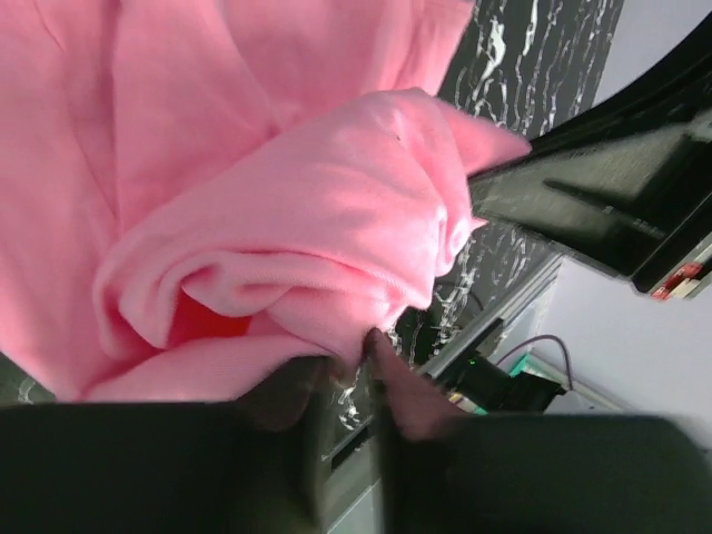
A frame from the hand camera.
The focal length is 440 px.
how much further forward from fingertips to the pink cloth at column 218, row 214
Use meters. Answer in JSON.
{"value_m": 0.026}

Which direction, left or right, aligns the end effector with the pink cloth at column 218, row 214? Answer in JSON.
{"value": "left"}

